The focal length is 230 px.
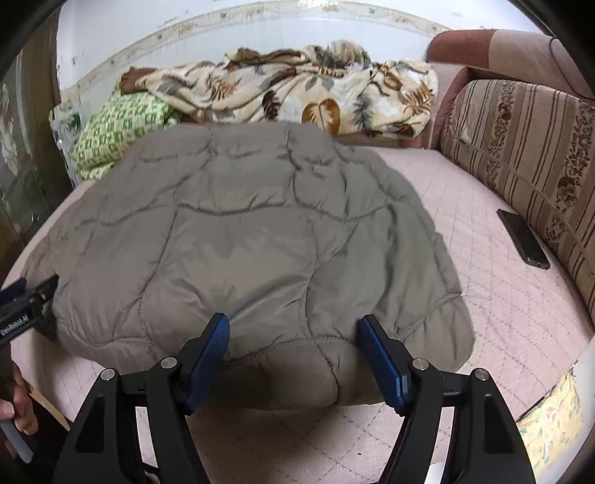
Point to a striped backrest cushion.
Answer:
(521, 156)

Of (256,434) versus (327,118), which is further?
(327,118)

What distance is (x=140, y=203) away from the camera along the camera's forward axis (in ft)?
0.487

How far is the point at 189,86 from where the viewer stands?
0.500m

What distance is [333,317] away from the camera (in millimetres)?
117

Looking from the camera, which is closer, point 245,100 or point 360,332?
point 360,332

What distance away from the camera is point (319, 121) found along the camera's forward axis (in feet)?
1.786

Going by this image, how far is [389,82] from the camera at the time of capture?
545 mm

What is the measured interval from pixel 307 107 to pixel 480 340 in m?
0.644

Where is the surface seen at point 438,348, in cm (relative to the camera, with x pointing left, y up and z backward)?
(-8.5, -5.4, -10.7)

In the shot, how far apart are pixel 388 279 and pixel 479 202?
0.417 metres

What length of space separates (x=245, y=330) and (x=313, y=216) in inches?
3.56

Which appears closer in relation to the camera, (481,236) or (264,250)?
(264,250)

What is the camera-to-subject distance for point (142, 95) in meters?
0.475

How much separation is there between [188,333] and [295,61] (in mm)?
791

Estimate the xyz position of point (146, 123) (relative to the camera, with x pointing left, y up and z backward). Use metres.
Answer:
(0.433, 0.390, -0.480)

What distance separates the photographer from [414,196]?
189 mm

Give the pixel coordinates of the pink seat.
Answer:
(502,297)

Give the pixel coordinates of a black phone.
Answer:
(523, 238)

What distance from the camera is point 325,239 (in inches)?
5.93
